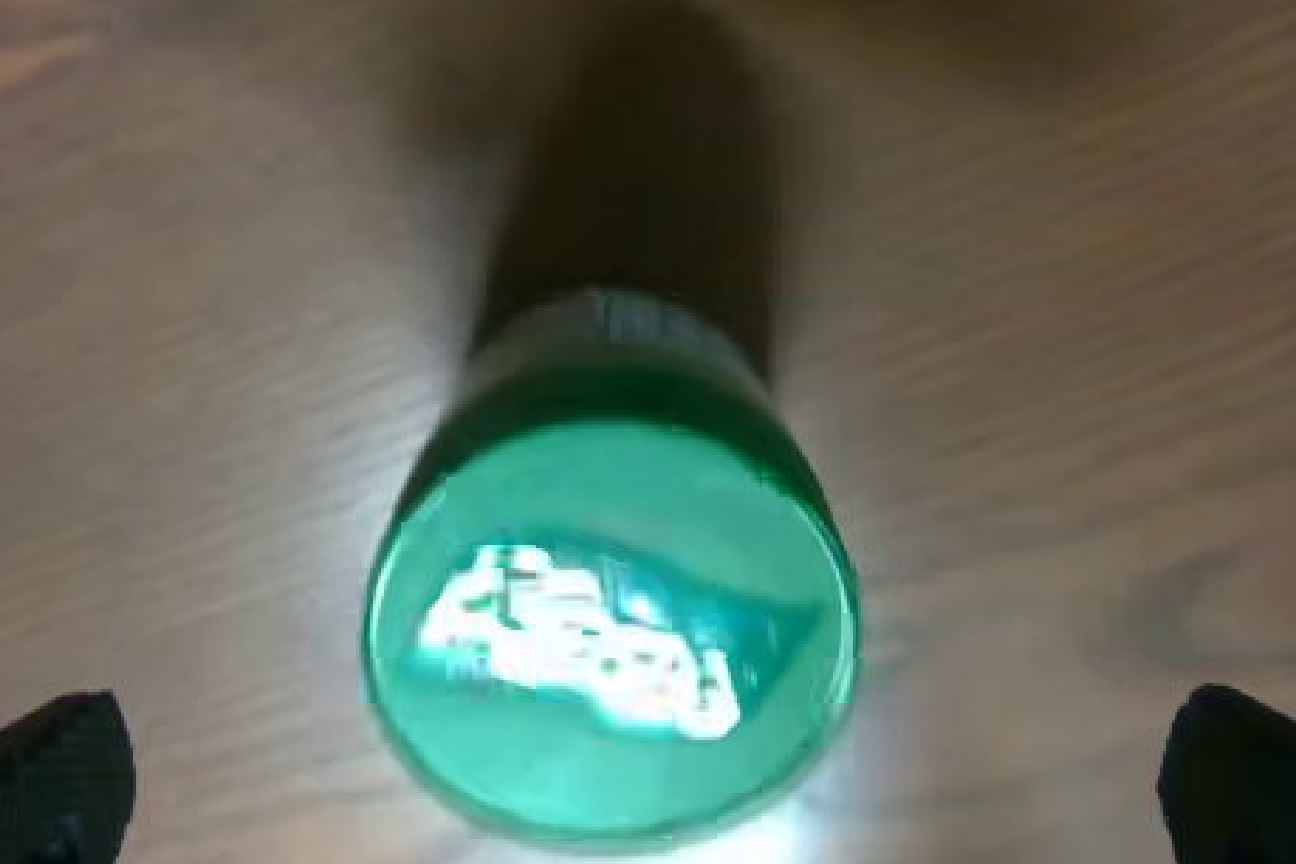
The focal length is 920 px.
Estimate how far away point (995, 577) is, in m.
0.21
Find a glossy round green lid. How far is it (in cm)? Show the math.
Pixel: (611, 616)
Endpoints: (365, 632), (856, 632)
Size in pixels = 856 - 365 = 491 px
Actual size ~ 6.4 cm
Distance = focal length * actual size / size in pixels = 920 * 6.4 / 491 = 12.0 cm
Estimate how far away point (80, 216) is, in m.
0.18
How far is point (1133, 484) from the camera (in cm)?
20.8
